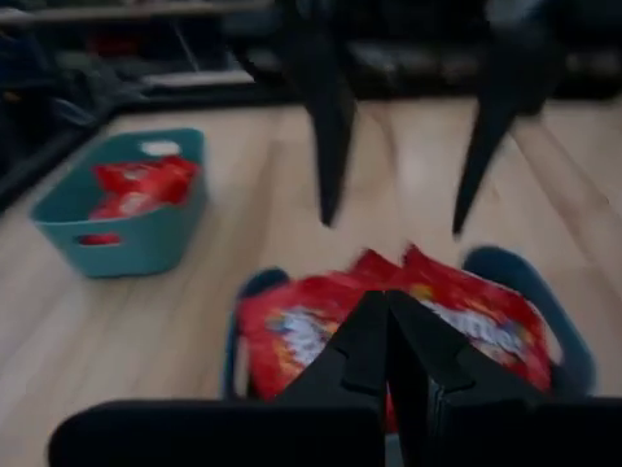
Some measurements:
Can you tell me whether the spot at x=16, y=90 or the spot at x=11, y=310 is closer to the camera? Reply in plain English. Answer: The closer one is the spot at x=11, y=310.
Can you tell me whether the spot at x=136, y=223 or the spot at x=187, y=36 is closer to the camera? Reply in plain English. Answer: The closer one is the spot at x=136, y=223.
Can you tell me whether the spot at x=139, y=273 or the spot at x=160, y=395 is closer to the camera? Reply in plain English. Answer: The closer one is the spot at x=160, y=395.
what depth is the spot at x=104, y=46 at
Reply in plain English. Answer: Its depth is about 3.308m.
Could you work out the distance between the spot at x=160, y=395 and the spot at x=11, y=310? Reply in plain English. Answer: That's roughly 0.153m.
Please compute the straight-line distance between the spot at x=187, y=36 and the spot at x=104, y=46. Reply in plain English. Answer: Somewhere around 1.194m.
